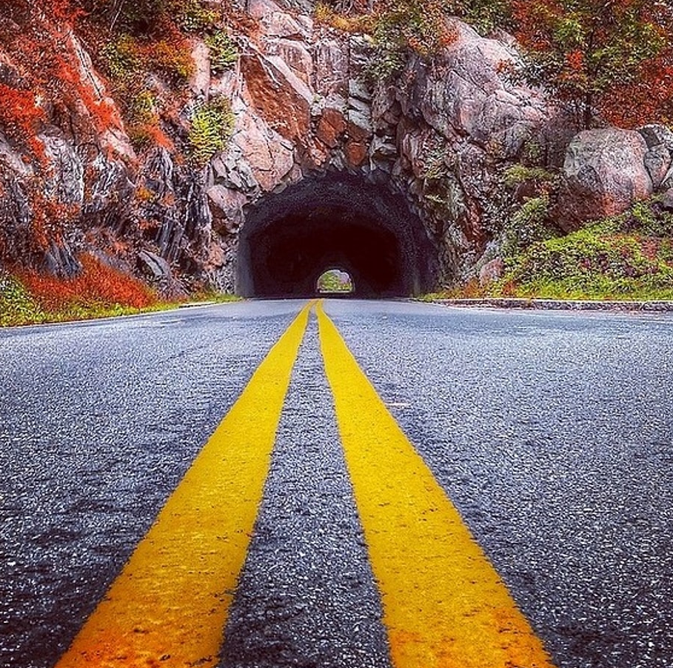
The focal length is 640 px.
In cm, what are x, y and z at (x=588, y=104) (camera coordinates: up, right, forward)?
(604, 664, 1696)

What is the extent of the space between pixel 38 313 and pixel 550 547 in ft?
32.9

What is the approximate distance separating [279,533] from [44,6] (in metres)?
15.3

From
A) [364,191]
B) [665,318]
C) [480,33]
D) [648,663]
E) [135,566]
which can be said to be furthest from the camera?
[364,191]

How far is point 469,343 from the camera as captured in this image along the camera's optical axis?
490cm

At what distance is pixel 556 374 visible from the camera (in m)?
3.47

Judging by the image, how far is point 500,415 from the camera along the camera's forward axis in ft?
8.34

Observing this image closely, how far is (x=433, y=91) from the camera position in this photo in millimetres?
20771

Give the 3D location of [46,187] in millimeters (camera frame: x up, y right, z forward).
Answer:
(2792, -5543, 12114)

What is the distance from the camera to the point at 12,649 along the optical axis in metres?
0.96

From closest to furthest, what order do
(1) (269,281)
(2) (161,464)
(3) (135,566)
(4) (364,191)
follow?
(3) (135,566), (2) (161,464), (4) (364,191), (1) (269,281)

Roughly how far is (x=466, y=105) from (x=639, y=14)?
5198 millimetres

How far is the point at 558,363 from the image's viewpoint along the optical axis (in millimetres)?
3874

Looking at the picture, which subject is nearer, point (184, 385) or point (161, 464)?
point (161, 464)

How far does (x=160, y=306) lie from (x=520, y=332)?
10.4 metres

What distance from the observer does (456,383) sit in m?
3.23

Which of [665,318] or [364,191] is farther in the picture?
[364,191]

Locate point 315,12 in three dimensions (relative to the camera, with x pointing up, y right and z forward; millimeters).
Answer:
(12326, -824, 24417)

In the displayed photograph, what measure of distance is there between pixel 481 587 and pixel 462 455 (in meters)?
0.88

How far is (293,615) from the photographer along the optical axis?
1.07 meters

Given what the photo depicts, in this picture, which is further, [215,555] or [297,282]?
[297,282]

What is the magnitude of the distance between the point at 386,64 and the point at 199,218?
832cm

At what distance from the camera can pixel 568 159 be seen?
16060 millimetres
